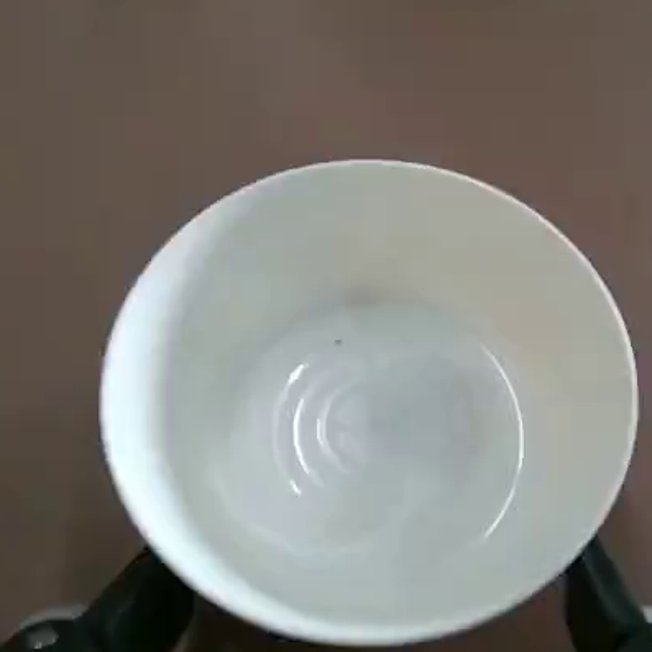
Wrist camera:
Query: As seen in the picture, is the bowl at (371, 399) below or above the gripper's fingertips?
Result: above
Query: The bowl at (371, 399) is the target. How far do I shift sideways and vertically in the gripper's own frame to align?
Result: 5 millimetres left, then 28 millimetres up
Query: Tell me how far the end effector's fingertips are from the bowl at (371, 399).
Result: about 45 millimetres
